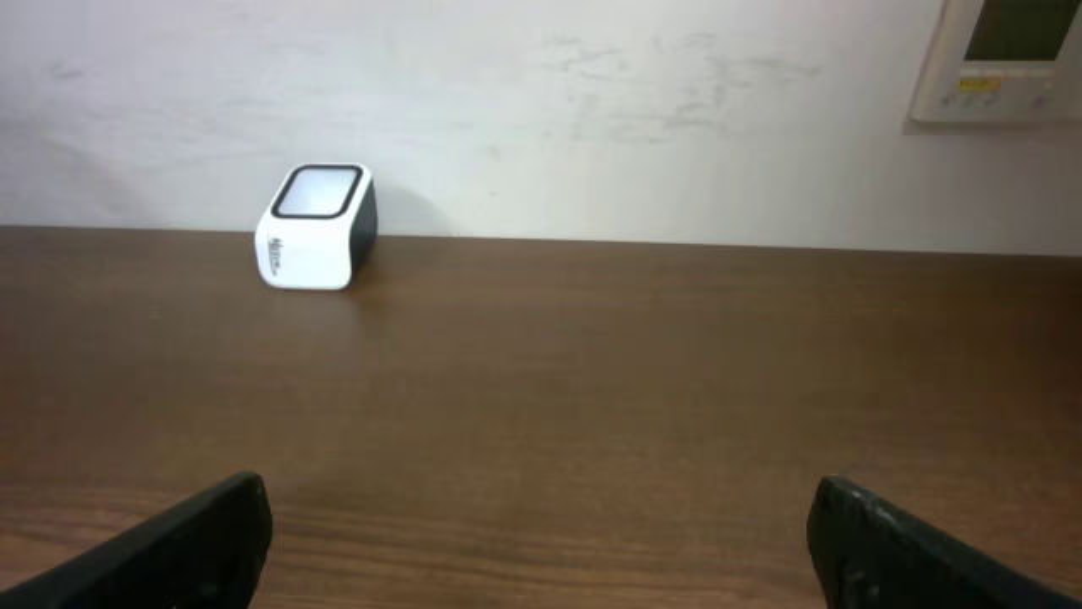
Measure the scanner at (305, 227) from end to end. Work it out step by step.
True span ≈ 11.6 cm
Edge pixels: (257, 227), (377, 227)
Span in the image = 377 − 257 = 120 px
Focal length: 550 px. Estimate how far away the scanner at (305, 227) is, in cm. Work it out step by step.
Distance from the camera = focal length × true span / span in the image = 550 × 11.6 / 120 = 53.2 cm
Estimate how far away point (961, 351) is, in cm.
44.0
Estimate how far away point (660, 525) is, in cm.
29.4
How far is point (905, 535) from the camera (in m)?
0.071
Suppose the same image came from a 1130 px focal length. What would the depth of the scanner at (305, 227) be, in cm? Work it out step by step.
Distance from the camera = focal length × true span / span in the image = 1130 × 11.6 / 120 = 109.2 cm
